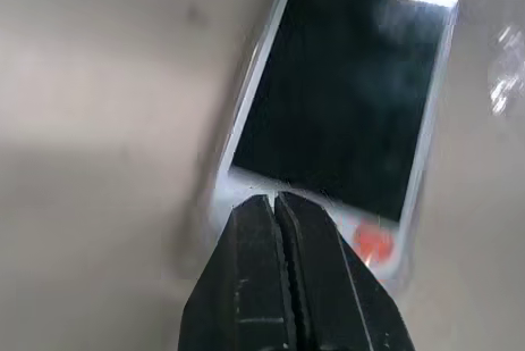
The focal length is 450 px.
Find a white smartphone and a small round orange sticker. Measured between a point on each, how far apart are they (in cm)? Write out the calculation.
White smartphone: at (330, 126), depth ≈ 12.4 cm
Small round orange sticker: at (373, 242), depth ≈ 11.5 cm
Gap in the image plane ≈ 3.2 cm
Depth gap = 12.4 − 11.5 = 0.9 cm
Total distance = √(gap in the image plane² + depth gap²) = √(3.2² + 0.9²) = 3.3 cm
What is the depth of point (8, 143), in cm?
11.7
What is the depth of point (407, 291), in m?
0.112
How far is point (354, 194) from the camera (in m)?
0.118
